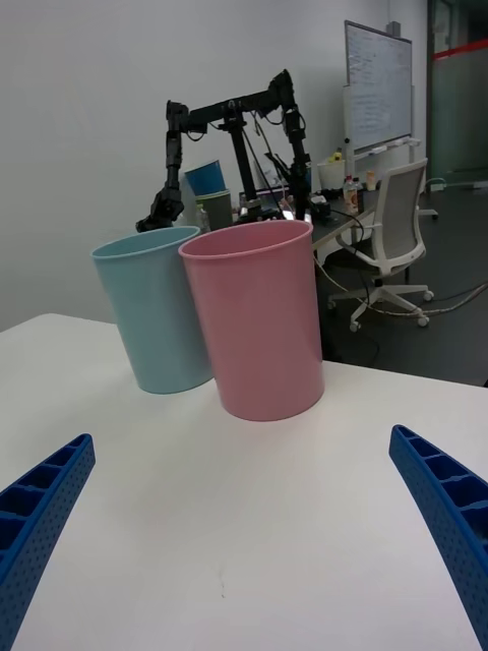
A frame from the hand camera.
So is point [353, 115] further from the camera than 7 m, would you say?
Nope.
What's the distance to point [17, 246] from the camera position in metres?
1.53
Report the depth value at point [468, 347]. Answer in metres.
2.12
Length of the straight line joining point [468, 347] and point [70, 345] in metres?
2.03
